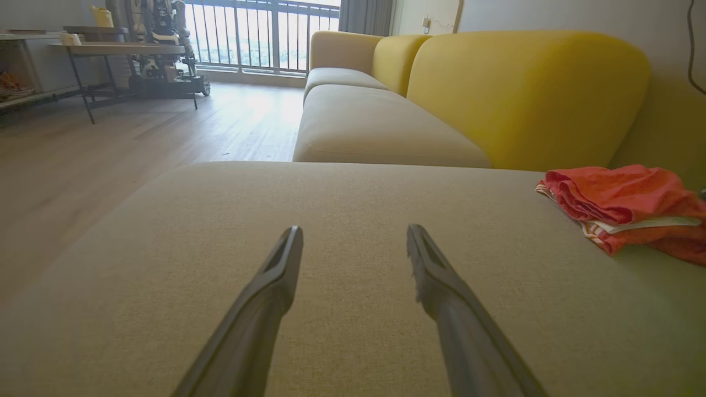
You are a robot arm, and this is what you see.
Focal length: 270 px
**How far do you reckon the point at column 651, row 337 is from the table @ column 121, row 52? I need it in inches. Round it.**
103 in.

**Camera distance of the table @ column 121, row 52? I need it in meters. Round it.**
1.71 m.

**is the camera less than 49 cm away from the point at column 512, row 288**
Yes.

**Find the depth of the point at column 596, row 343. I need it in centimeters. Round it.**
23 cm.

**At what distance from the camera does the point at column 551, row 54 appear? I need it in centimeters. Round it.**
65 cm.

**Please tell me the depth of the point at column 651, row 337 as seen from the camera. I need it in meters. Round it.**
0.24 m.

